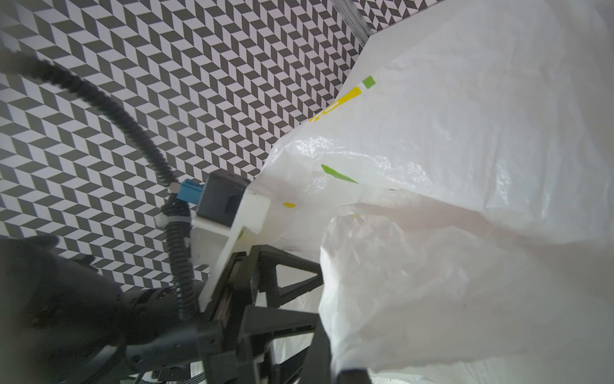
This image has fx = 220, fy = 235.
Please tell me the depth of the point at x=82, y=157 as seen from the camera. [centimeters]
Around 43.6 cm.
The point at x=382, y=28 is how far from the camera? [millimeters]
Around 612 mm.
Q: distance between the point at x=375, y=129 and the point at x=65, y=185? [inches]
Around 24.8 in.
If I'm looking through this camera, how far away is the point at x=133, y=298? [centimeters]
Around 15.7 cm.
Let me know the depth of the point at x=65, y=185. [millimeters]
Around 436 mm.
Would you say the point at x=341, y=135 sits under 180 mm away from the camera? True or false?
True.
